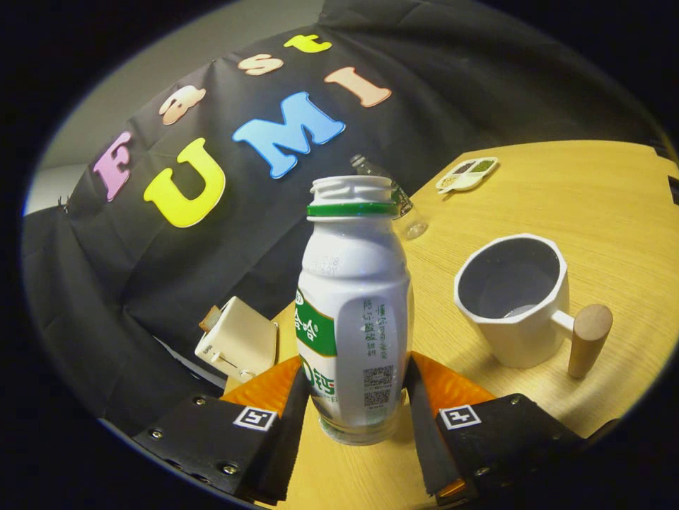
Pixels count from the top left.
(1) If you measured straight from point (187,304) to point (208,221) with a ruler, what would you get?
(a) 0.34 m
(b) 0.64 m
(c) 2.21 m
(d) 1.19 m
Solution: (a) 0.34 m
(2) Give me the range from the camera to point (474,236).
(a) 0.31 m
(b) 0.15 m
(c) 0.66 m
Solution: (a) 0.31 m
(3) Which of point (547,197) or point (208,221) is the shorter distance from the camera?
(a) point (547,197)
(b) point (208,221)
Solution: (a) point (547,197)
(4) camera to point (187,304) distance pls
(a) 1.01 m
(b) 0.68 m
Solution: (b) 0.68 m
